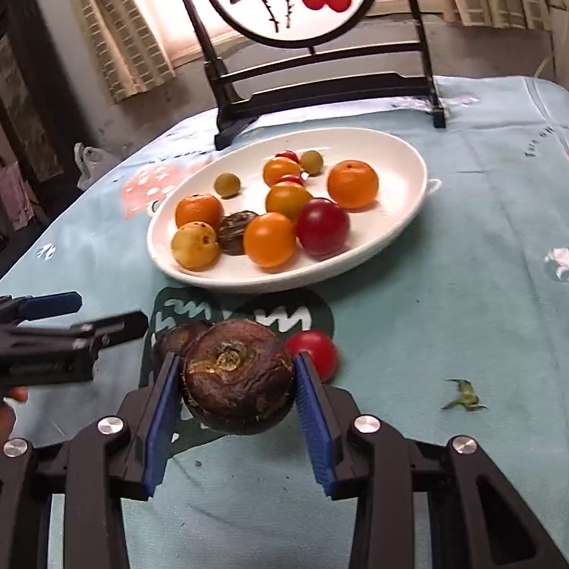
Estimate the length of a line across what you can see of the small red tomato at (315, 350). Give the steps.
True size ~ 2.8 cm
Edge pixels: (296, 334), (336, 368)
Size in the image = sqrt((336 - 296)**2 + (368 - 334)**2) = 52 px
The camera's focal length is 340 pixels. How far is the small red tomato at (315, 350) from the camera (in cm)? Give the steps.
Depth = focal length * true size / size in the image = 340 * 2.8 / 52 = 18.3 cm
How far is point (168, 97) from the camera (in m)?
1.255
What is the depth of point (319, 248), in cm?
22.1
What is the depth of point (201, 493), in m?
0.146
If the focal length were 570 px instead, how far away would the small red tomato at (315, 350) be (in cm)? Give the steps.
Depth = focal length * true size / size in the image = 570 * 2.8 / 52 = 30.7 cm
